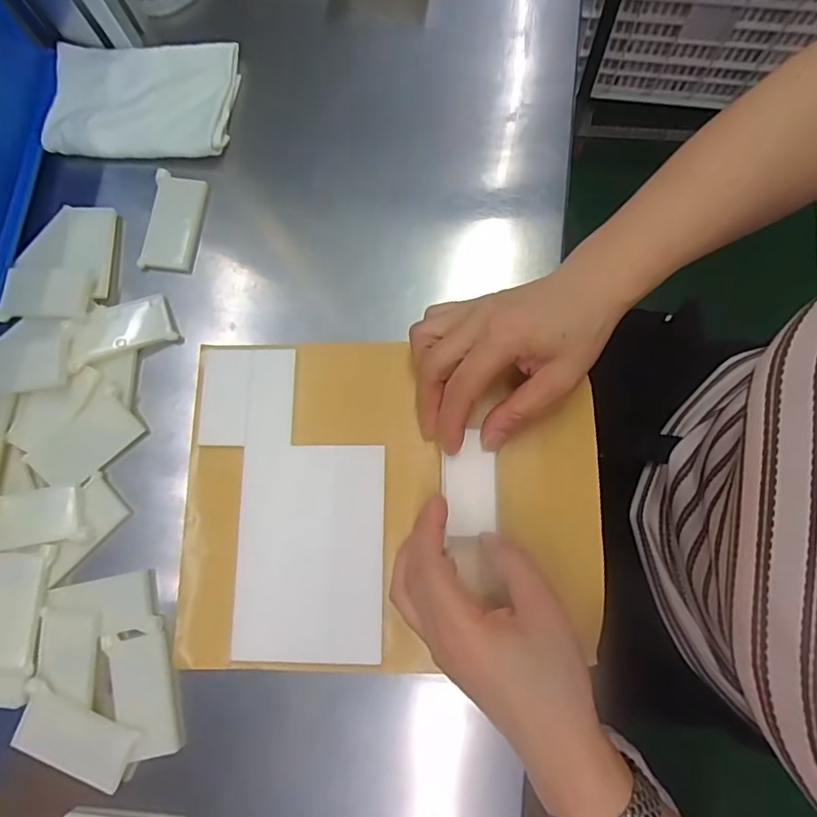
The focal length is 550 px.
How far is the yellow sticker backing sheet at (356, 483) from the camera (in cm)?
36.4
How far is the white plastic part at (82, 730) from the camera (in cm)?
34.1
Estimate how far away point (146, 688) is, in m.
0.345
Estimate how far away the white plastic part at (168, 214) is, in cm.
42.0
